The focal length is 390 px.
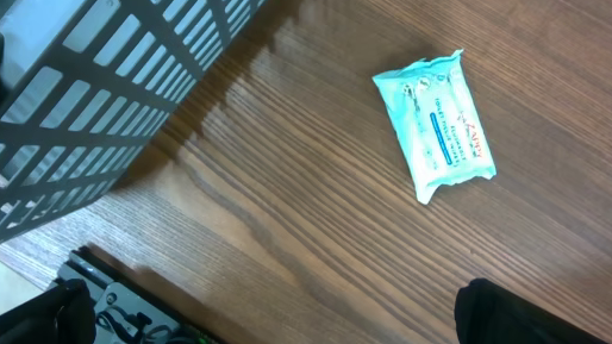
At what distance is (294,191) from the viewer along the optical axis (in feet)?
1.233

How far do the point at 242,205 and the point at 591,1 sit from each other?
1.292 ft

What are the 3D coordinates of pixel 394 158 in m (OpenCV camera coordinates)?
(0.085, -0.013, 0.380)

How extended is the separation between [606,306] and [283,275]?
31.0 cm

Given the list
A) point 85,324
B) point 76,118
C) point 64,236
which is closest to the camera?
point 85,324

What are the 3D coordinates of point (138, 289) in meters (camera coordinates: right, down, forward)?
(-0.164, 0.116, 0.370)

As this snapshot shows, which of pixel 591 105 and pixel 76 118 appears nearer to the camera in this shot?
pixel 76 118

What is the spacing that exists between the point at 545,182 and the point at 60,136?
40.7 centimetres

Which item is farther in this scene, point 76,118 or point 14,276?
point 14,276

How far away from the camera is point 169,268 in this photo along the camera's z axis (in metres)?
0.371

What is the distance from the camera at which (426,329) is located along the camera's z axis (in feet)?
1.251

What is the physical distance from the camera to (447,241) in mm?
382

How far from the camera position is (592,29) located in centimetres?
38.9

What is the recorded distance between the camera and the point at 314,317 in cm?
37.7

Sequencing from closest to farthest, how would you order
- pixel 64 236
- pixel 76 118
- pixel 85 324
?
pixel 85 324 < pixel 76 118 < pixel 64 236

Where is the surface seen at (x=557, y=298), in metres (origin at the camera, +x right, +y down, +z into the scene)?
(0.241, 0.121, 0.386)

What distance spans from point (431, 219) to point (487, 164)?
7.2 centimetres

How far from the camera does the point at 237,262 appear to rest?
374 mm

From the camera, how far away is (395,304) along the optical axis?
38.0cm

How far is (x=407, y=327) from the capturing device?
38.0cm

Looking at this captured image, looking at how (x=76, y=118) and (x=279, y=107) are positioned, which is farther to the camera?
(x=279, y=107)

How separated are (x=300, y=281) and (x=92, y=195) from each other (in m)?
0.202

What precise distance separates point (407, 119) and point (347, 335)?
0.698 ft
